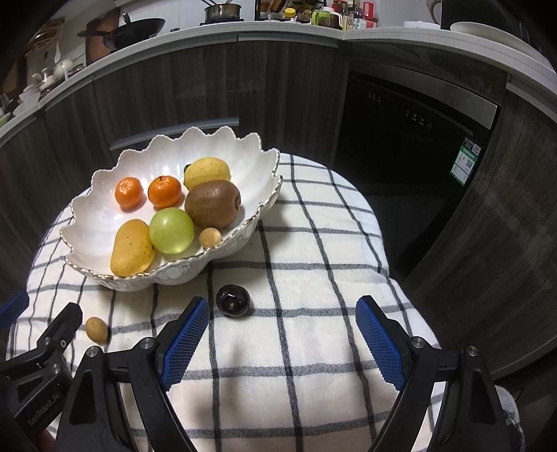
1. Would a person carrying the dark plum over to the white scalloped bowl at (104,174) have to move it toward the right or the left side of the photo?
left
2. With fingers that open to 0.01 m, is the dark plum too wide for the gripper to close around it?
Yes.
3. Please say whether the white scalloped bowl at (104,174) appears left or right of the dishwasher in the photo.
left
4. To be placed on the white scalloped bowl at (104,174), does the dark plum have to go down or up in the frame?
up
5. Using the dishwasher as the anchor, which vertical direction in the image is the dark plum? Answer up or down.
down
